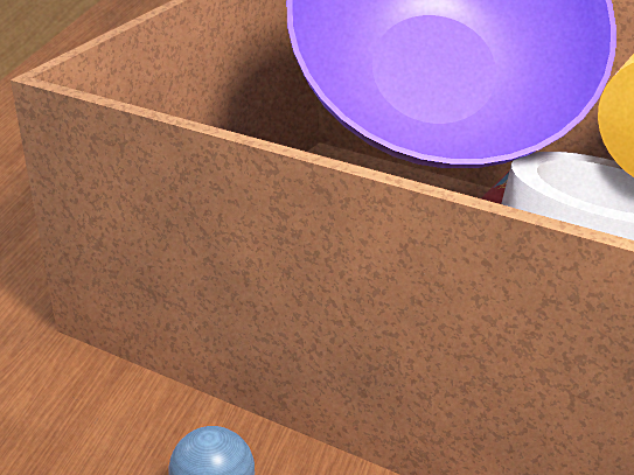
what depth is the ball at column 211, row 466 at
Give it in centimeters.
~54.0 centimetres
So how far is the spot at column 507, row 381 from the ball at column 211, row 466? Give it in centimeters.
~14.6 centimetres
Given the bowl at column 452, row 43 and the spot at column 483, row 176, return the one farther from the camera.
The spot at column 483, row 176
